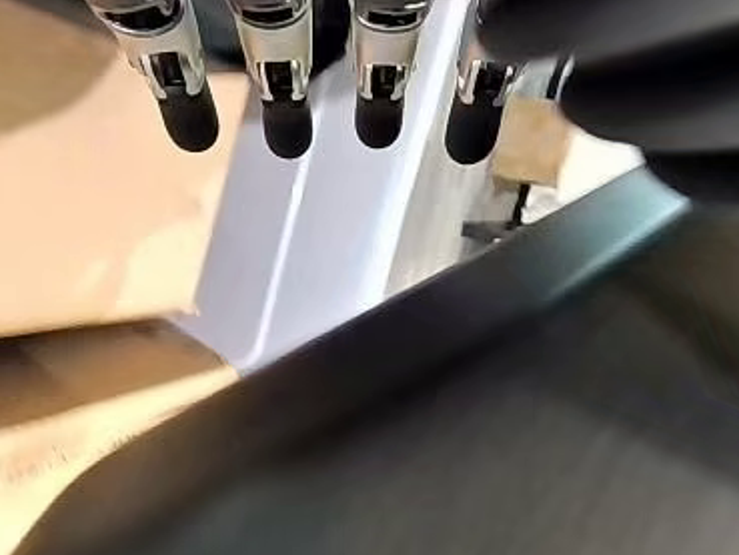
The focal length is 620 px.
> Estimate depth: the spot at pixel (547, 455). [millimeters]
102 mm
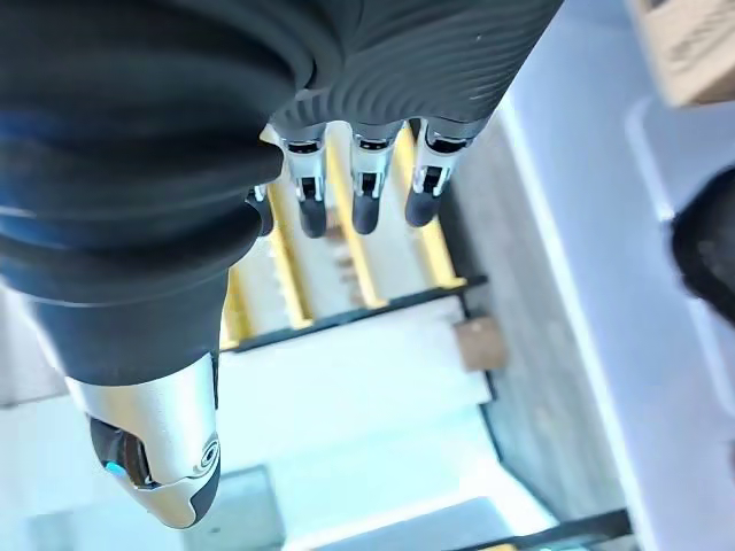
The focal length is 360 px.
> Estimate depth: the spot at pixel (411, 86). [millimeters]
75 mm
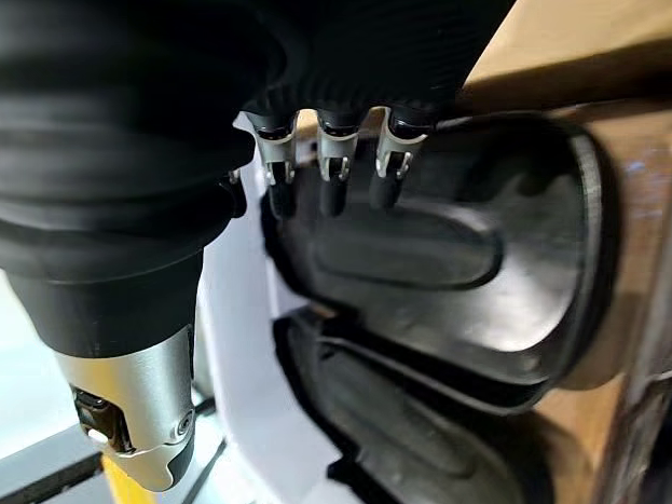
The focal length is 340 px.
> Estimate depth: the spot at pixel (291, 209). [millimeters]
181 mm
